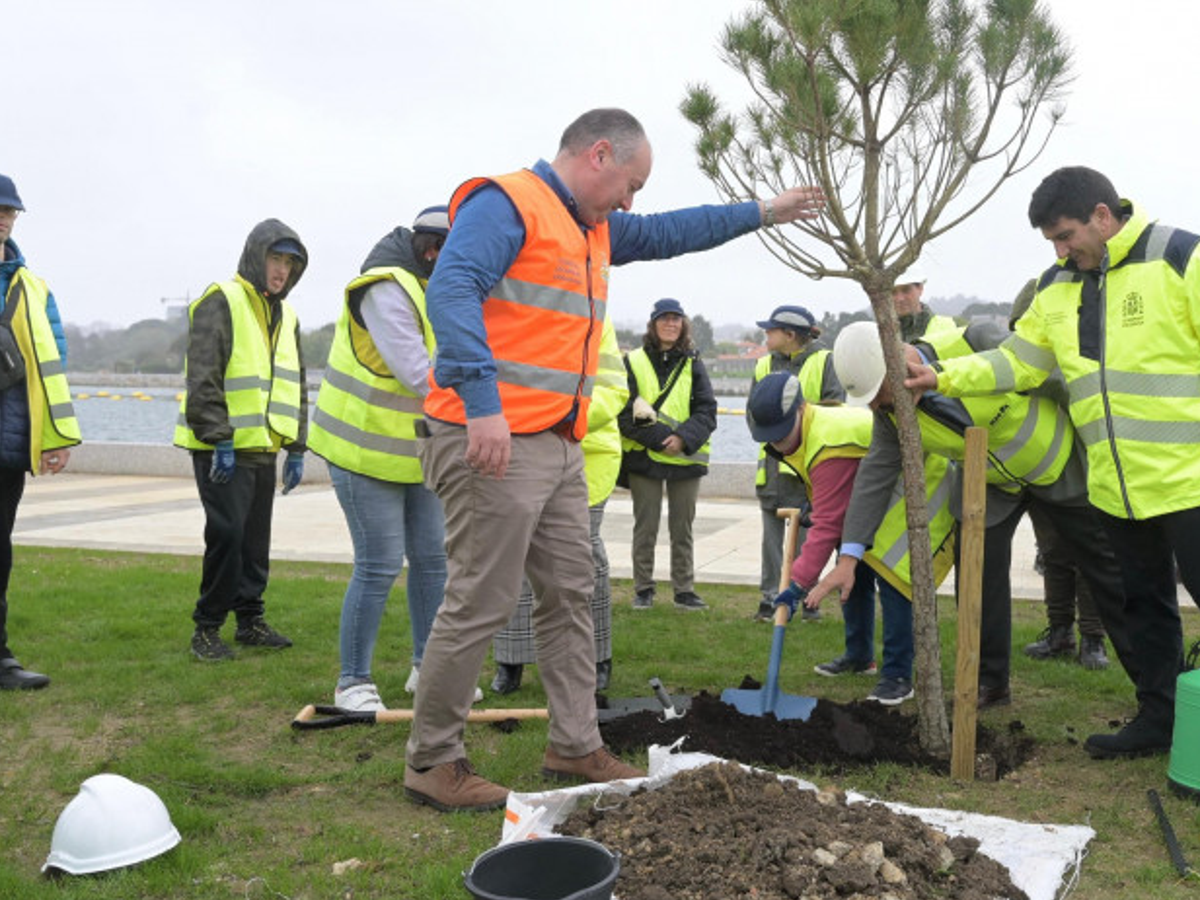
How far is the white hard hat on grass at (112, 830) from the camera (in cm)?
281.6
